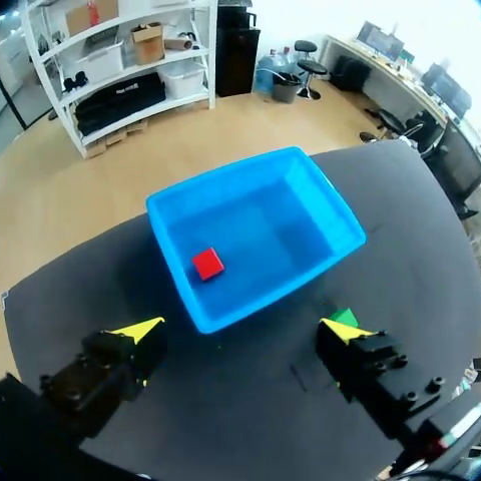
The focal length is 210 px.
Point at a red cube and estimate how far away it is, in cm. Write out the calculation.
Pixel: (208, 263)
Endpoints: (200, 252), (214, 276)
Size in the image = sqrt((214 - 200)^2 + (276 - 252)^2) = 28 px
Real size: about 3.3 cm
Distance from the camera = focal length * real size / size in the image = 210 * 3.3 / 28 = 24.8 cm
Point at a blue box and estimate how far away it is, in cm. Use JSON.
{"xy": [332, 210], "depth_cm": 26.9}
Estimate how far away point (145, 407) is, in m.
0.200
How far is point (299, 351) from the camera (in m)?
0.248
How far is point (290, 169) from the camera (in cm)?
31.3
